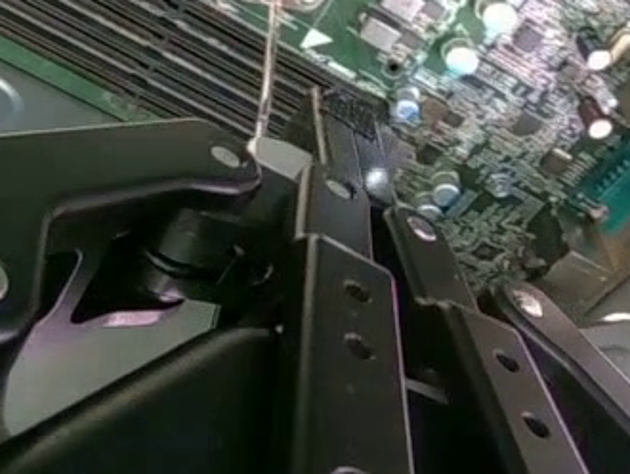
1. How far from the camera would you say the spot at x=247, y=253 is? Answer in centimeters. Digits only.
11.4
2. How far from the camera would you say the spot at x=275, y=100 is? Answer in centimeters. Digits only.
21.7
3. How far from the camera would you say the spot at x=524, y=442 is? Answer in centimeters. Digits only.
8.4
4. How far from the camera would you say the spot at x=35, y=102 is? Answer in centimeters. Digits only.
21.3
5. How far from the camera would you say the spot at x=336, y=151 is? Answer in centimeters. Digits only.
14.1
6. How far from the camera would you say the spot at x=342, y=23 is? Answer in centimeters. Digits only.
20.5
